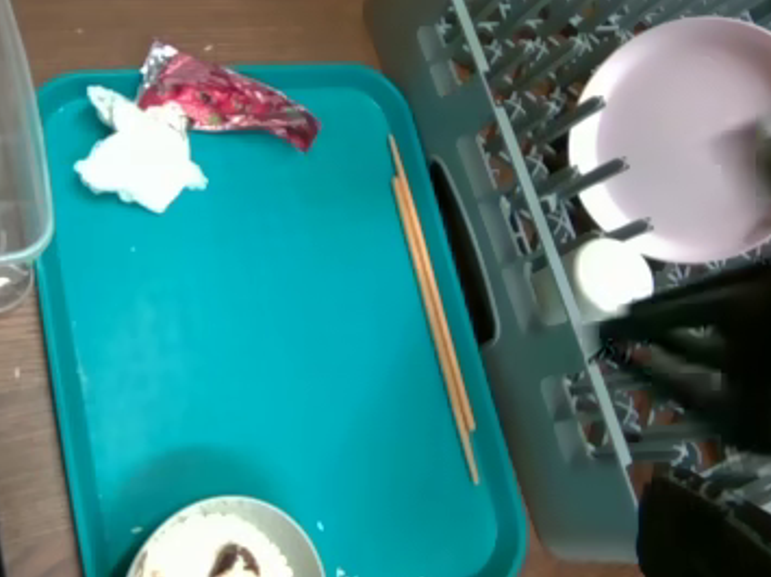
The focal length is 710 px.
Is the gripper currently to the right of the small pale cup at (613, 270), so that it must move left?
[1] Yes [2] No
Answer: 2
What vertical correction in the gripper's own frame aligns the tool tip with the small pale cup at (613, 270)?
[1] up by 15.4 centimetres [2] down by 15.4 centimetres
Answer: 2
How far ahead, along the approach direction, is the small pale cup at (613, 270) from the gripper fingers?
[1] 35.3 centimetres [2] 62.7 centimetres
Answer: 1
